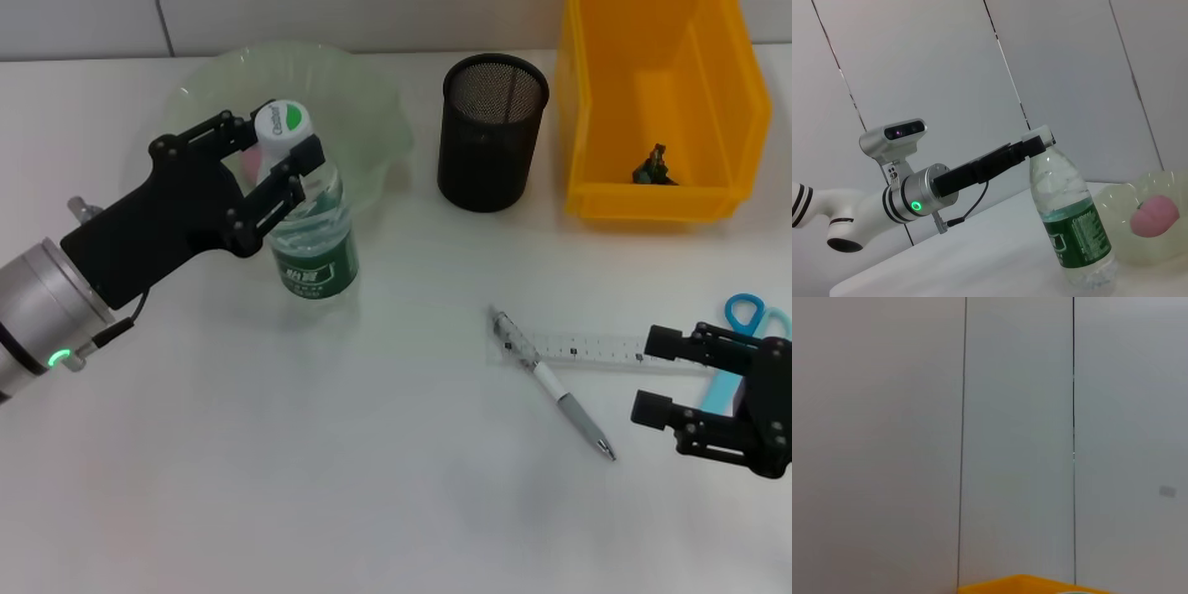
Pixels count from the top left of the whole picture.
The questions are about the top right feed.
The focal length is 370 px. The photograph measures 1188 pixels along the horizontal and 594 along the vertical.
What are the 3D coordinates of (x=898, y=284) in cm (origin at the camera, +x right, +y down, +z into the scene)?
(-16.3, 24.5, 67.9)

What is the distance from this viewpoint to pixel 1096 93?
29.65 inches

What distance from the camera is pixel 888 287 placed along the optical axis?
69.2 cm

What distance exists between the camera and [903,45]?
0.924 metres

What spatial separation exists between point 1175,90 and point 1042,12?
1.125ft

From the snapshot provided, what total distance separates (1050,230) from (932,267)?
1.209 feet

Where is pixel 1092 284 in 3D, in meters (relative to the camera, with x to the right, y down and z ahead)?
(0.111, 0.149, 0.410)

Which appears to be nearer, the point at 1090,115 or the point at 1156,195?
the point at 1156,195

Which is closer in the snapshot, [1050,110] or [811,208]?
[811,208]

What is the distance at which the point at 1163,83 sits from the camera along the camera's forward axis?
61.0 centimetres

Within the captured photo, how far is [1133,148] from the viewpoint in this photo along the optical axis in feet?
2.362

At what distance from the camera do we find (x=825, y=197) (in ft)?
1.796

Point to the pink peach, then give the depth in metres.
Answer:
(1154, 217), 0.490 metres

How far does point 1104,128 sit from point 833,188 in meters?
0.612

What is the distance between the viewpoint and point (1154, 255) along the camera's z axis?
45.8 centimetres

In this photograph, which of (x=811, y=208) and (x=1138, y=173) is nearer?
(x=811, y=208)

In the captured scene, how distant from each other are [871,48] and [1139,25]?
1.962 ft

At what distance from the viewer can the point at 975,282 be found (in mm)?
575
